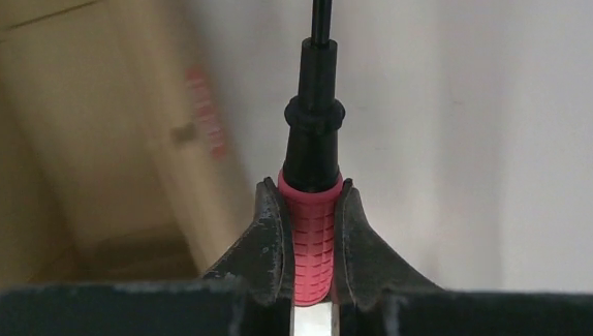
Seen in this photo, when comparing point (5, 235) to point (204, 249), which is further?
point (5, 235)

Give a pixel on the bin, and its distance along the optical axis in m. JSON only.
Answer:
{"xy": [13, 97], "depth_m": 0.436}

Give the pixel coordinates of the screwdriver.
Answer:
(313, 233)

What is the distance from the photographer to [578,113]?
407mm

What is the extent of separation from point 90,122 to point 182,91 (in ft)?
0.740

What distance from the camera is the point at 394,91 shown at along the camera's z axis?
41.5cm

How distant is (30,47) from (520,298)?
1.600 feet

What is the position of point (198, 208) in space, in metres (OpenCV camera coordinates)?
(-0.059, 0.024, 0.278)

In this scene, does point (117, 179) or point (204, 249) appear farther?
point (117, 179)

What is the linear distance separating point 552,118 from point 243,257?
41.7 cm

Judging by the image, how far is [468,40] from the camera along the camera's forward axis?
393 mm

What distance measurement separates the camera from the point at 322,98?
11.4cm

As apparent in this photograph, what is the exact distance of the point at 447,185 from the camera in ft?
1.448

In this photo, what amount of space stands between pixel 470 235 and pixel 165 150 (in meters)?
0.329

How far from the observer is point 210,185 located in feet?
0.913

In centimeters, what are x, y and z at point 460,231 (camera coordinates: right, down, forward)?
(16.9, 6.5, 45.6)

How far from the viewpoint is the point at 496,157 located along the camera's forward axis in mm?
428

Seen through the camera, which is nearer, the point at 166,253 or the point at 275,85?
the point at 275,85

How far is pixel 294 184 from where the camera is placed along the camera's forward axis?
123 millimetres
